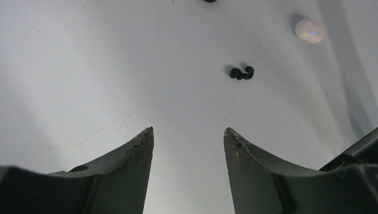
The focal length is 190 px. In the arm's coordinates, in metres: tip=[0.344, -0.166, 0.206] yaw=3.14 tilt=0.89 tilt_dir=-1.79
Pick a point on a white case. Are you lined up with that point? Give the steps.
White case: pixel (309, 30)
Spot straight below the gripper: (161, 117)
Gap right in the picture ≈ 0.304 m
Gap up in the picture ≈ 0.172 m
Picture right, in the arm's axes = (cos(yaw), sin(yaw)) = (cos(3.14), sin(3.14)) = (-1.000, 0.002)
Picture up, in the arm's axes = (-sin(yaw), cos(yaw)) = (-0.002, -1.000)
Move = gap right × picture right + gap up × picture up = 0.304 × (-1.000, 0.002) + 0.172 × (-0.002, -1.000) = (-0.304, -0.171) m
Target = tip + move = (0.344, -0.166) + (-0.304, -0.171) = (0.040, -0.337) m
Length of the move = √((-0.304)² + (-0.171)²) = 0.349 m
Lined up (within 0.02 m)? 0.349 ≥ 0.02, so no
